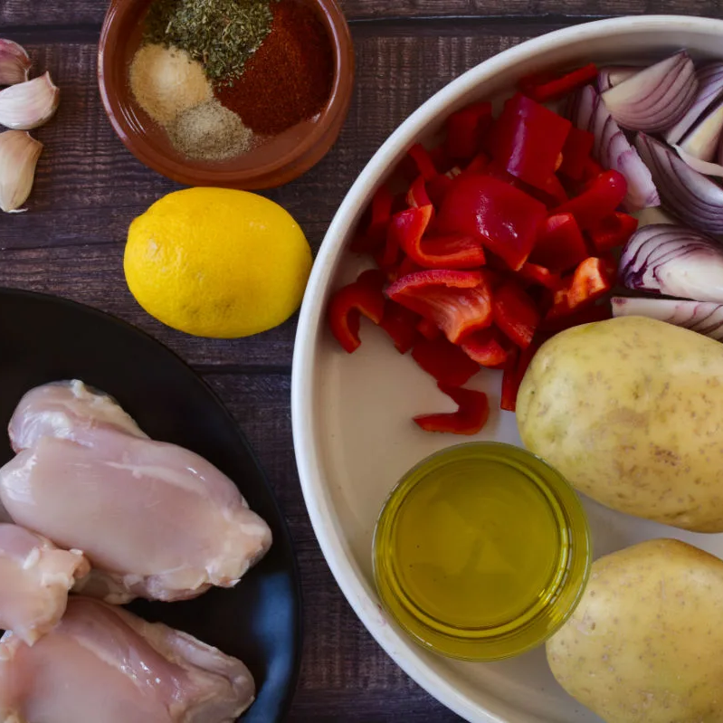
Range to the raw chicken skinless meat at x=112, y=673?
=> Estimated at 0.487 meters.
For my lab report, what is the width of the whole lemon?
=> That'd be about 0.061 meters.
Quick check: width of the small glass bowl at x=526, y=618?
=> 0.089 meters wide.
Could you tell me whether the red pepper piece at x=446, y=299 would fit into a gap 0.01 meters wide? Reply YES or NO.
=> NO
